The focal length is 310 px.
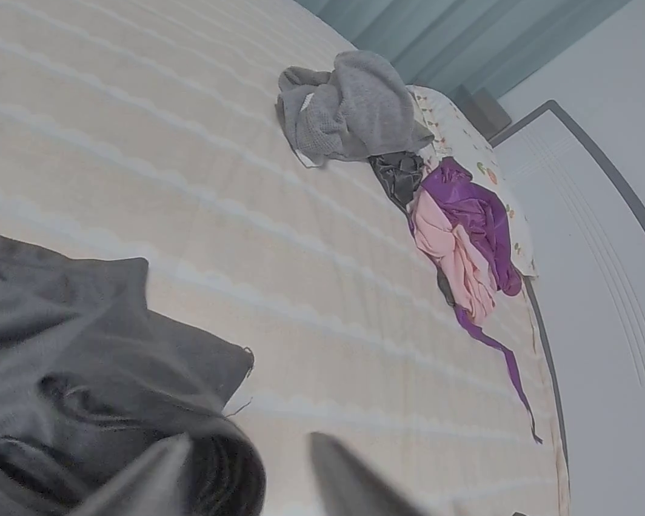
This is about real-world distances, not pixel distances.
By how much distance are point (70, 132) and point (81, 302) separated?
0.15 meters

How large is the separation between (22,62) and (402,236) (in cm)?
49.7

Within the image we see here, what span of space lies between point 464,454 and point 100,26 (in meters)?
0.67

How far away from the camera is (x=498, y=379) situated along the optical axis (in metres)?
0.51

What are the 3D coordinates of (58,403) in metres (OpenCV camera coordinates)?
(-0.115, 0.065, 0.099)

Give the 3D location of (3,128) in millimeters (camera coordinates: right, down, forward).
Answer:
(-222, -102, 145)

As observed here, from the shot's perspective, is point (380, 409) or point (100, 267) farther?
point (380, 409)

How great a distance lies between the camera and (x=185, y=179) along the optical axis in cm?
24.2

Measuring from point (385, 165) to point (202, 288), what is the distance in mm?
395

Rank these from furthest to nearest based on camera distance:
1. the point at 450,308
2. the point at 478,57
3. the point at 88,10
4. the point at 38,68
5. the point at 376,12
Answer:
the point at 478,57 → the point at 376,12 → the point at 450,308 → the point at 88,10 → the point at 38,68

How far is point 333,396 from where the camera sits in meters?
0.24

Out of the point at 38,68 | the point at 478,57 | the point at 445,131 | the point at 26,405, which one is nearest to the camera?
the point at 26,405

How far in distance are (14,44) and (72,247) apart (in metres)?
0.24

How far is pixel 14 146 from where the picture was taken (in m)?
0.15

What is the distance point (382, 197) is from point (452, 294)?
7.13 inches

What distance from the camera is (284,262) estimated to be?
0.28m

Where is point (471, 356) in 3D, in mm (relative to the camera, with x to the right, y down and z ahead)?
(232, 145, 460)

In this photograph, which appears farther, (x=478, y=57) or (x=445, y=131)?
(x=478, y=57)

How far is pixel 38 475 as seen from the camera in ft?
0.27

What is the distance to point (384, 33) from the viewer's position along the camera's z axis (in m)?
1.28

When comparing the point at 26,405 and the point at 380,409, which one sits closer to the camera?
the point at 26,405

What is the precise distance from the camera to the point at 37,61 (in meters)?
0.18

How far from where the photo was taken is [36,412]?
3.50 inches
